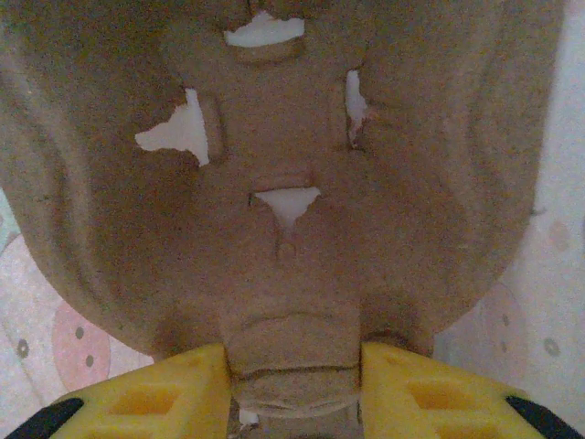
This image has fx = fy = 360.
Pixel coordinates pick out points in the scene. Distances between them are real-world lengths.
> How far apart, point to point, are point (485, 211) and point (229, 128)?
~7.1 centimetres
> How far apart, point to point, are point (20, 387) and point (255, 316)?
~12.6 centimetres
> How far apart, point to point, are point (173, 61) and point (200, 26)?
~1.1 centimetres
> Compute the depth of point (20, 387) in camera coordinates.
~14.5 centimetres
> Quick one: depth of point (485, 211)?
~8.5 centimetres
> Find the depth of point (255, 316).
~8.7 centimetres
